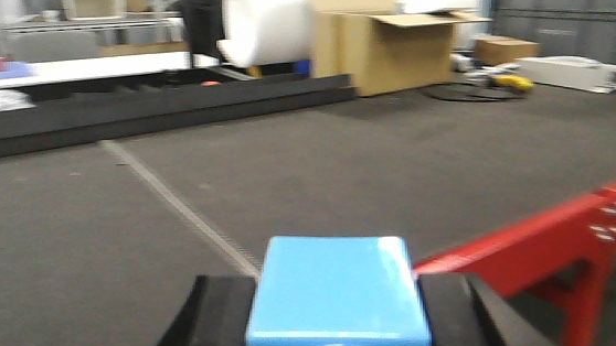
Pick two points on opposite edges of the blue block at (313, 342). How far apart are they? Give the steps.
True span ≈ 3.0 cm
Edges: (246, 342), (429, 342)
Apparent span = 429 − 246 = 183 px
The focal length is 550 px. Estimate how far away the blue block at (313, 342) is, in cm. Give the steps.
Distance = focal length × true span / apparent span = 550 × 3.0 / 183 = 9.0 cm
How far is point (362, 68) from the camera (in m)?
1.61
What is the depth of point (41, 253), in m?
0.78
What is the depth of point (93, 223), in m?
0.87
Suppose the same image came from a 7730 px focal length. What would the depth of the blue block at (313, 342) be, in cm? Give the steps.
Distance = focal length × true span / apparent span = 7730 × 3.0 / 183 = 126.7 cm
